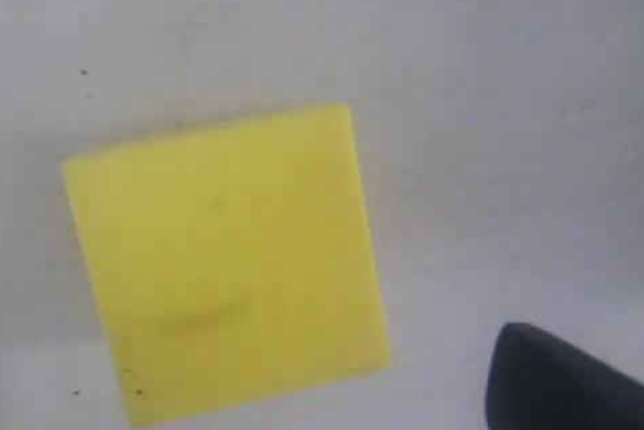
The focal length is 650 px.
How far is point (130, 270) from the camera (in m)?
0.131
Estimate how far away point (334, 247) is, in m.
0.135
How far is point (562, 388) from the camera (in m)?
0.103
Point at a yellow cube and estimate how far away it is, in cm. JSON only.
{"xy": [227, 241], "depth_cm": 13.2}
